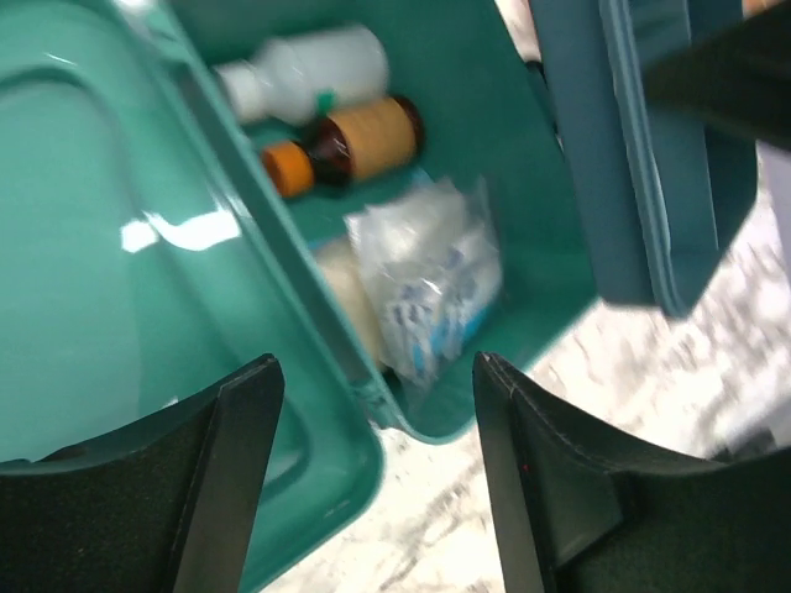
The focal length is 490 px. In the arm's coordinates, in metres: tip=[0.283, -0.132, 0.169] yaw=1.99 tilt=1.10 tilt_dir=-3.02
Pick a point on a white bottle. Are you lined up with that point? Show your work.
White bottle: pixel (303, 77)
Spot straight below the gripper: (329, 365)
Error right in the picture ≈ 0.009 m (measured in the arm's xy plane; from this camera angle, the point appears left of the landing spot)
Error up in the picture ≈ 0.160 m
Picture right, in the arm's axes = (cos(yaw), sin(yaw)) = (cos(1.99), sin(1.99)) = (-0.407, 0.913)
Picture up, in the arm's axes = (-sin(yaw), cos(yaw)) = (-0.913, -0.407)
Move = error right · picture right + error up · picture up = 0.009 · (-0.407, 0.913) + 0.160 · (-0.913, -0.407) = (-0.150, -0.057) m
Goal = tip + move = (0.283, -0.132) + (-0.150, -0.057) = (0.133, -0.189) m
Distance to move = √((-0.150)² + (-0.057)²) = 0.160 m
Lined up (within 0.02 m)? 0.160 ≥ 0.02, so no
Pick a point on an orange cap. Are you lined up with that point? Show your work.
Orange cap: pixel (287, 163)
Spot straight below the gripper: (329, 365)
Error right in the picture ≈ 0.003 m
Error up in the picture ≈ 0.110 m
Picture right, in the arm's axes = (cos(yaw), sin(yaw)) = (cos(1.99), sin(1.99)) = (-0.407, 0.913)
Picture up, in the arm's axes = (-sin(yaw), cos(yaw)) = (-0.913, -0.407)
Move = error right · picture right + error up · picture up = 0.003 · (-0.407, 0.913) + 0.110 · (-0.913, -0.407) = (-0.102, -0.042) m
Goal = tip + move = (0.283, -0.132) + (-0.102, -0.042) = (0.181, -0.174) m
Distance to move = √((-0.102)² + (-0.042)²) = 0.110 m
Lined up (within 0.02 m)? 0.110 ≥ 0.02, so no
